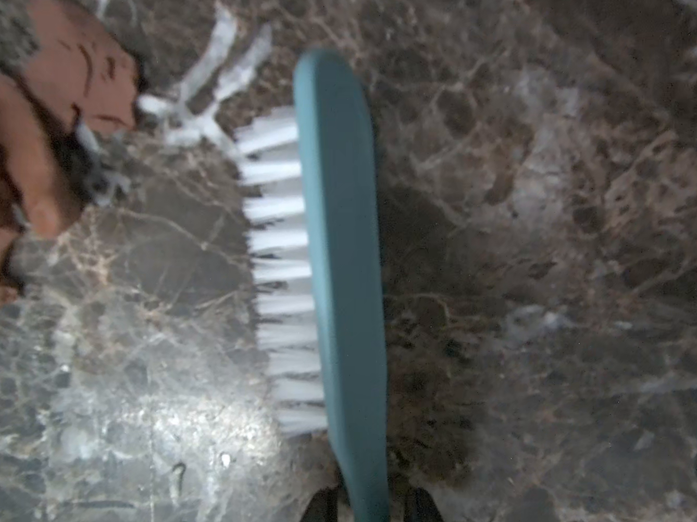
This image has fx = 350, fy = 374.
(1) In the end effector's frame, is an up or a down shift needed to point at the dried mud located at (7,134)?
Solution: Up.
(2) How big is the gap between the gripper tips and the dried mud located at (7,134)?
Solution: 0.123 m.
